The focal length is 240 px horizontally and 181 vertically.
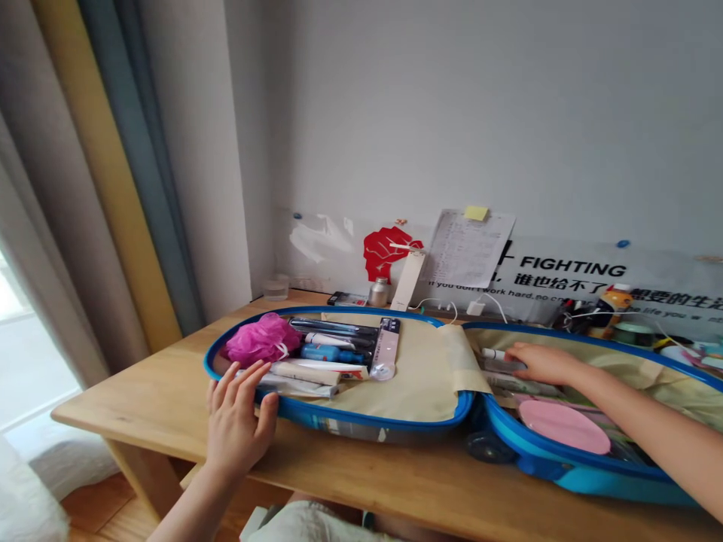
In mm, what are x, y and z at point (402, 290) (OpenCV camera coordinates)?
(135, 83, 768)

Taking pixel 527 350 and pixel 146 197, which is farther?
pixel 146 197

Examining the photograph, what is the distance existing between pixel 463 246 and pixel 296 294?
0.634 m

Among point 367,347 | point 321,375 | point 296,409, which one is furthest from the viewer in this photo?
point 367,347

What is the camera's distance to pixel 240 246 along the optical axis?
2.306 ft

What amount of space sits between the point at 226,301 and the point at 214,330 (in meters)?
0.183

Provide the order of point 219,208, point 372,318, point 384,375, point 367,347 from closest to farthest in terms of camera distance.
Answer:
point 384,375 < point 367,347 < point 372,318 < point 219,208

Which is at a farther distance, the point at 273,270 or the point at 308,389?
the point at 273,270

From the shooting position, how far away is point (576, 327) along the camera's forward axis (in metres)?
0.699

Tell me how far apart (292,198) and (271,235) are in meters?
0.206

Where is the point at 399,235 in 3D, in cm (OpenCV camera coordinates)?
(12.2, -15.1, 76.0)

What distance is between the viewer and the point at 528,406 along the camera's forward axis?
0.339 metres

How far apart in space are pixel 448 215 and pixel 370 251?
27.9cm

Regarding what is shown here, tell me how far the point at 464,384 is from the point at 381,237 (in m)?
0.580

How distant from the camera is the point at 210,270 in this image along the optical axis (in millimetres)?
743

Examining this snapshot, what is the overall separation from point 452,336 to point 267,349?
1.116 feet

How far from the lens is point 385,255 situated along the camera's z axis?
79.3 centimetres

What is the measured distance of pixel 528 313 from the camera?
0.768 m

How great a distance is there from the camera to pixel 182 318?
743mm

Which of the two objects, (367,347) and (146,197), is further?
(146,197)

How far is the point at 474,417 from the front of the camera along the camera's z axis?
333 mm

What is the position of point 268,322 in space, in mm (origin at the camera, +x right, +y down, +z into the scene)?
(-172, 126, 444)

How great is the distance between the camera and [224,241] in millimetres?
700
